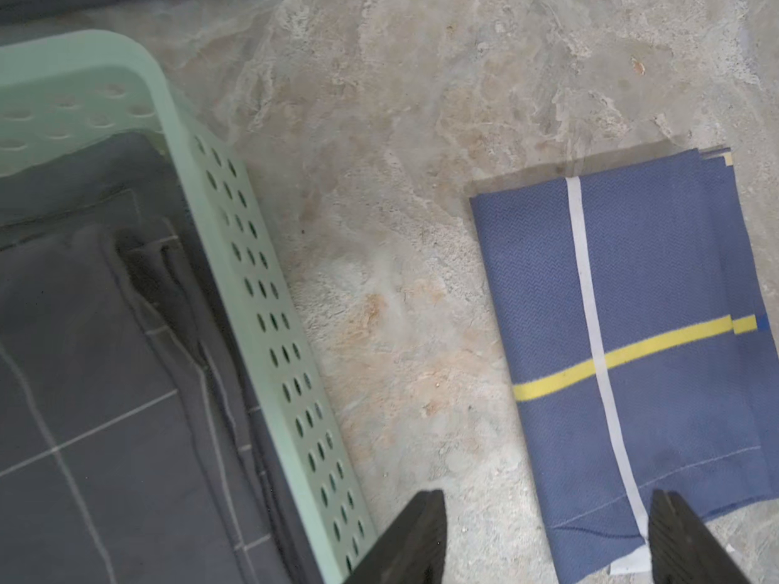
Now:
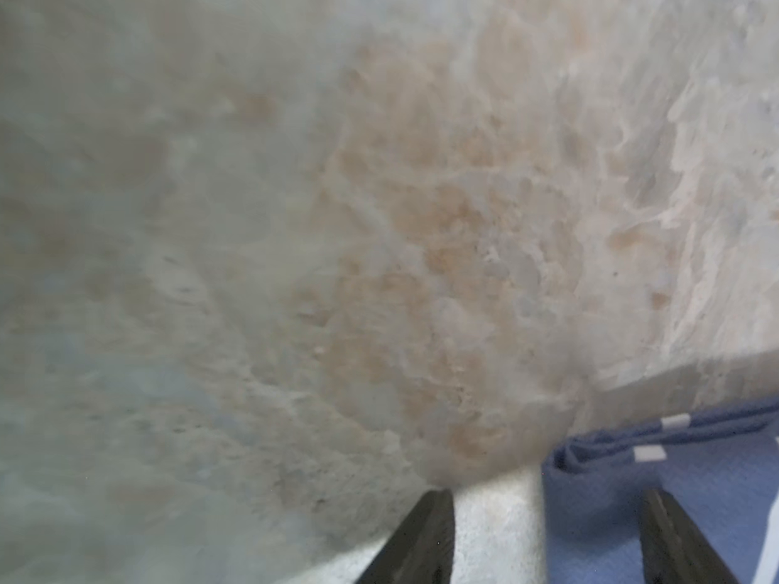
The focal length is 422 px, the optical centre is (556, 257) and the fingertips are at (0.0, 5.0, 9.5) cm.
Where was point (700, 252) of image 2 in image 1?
[574, 151]
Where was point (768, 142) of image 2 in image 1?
[596, 108]
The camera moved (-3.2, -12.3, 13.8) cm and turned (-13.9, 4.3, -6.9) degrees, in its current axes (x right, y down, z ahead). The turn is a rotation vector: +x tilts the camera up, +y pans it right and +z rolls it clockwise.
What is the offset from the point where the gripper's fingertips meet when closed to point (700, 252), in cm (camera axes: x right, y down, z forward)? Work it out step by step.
Match in image 1: (574, 151)
Lens distortion: small
Corrected for the turn = (574, 151) rotated by (13.9, -4.3, 6.9) degrees = (563, 34)
Shift in y = 34 - 252 = -218 px
Pixels from centre = 34 - 257 = -223 px
Depth = (focal length · move down - pixels from centre · move ahead) / shift = (422 · (-12.3) - (-223) · 13.8) / (-218) = (-5190.6 - (-3077.4)) / (-218) = -2113.2 / (-218) = 9.7 cm
Right of the camera = (x - centre x) · depth / focal length = (700 - 556) · 9.7 / 422 = 3.3 cm
Down from the camera = (y - centre y) · depth / focal length = (252 - 257) · 9.7 / 422 = -0.1 cm
From the fingertips = (right, down, depth) - fingertips = (3.3, -0.1, 9.7) - (0.0, 5.0, 9.5) = (3.3, -5.1, 0.2) cm
If I closed now, would that point be between the fingertips? no
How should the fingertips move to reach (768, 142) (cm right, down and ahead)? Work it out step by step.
Match in image 1: (596, 108)
Lens distortion: small
Corrected for the turn = (596, 108) rotated by (13.9, -4.3, 6.9) degrees = (594, -14)
Shift in x = 594 - 768 = -174 px
Pixels from centre = 594 - 556 = 38 px
Depth = (focal length · move right - pixels from centre · move ahead) / shift = (422 · (-3.2) - 38 · 13.8) / (-174) = (-1350.4 - 524.4) / (-174) = -1874.8 / (-174) = 10.8 cm
Right of the camera = (x - centre x) · depth / focal length = (768 - 556) · 10.8 / 422 = 5.4 cm
Down from the camera = (y - centre y) · depth / focal length = (142 - 257) · 10.8 / 422 = -2.9 cm
From the fingertips = (right, down, depth) - fingertips = (5.4, -2.9, 10.8) - (0.0, 5.0, 9.5) = (5.4, -7.9, 1.3) cm
If I closed now, would that point be between the fingertips? no
